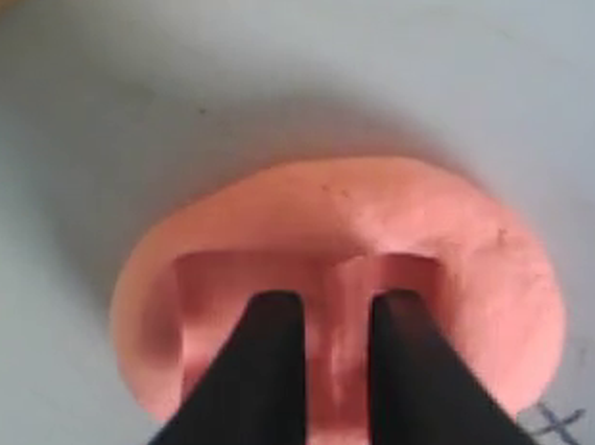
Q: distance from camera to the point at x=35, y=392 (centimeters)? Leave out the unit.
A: 15.4
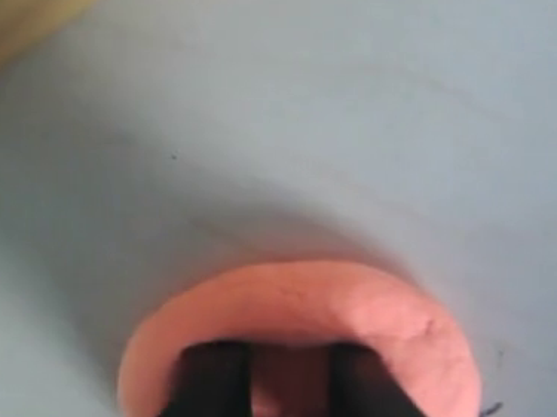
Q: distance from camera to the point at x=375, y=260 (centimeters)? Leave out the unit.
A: 12.6
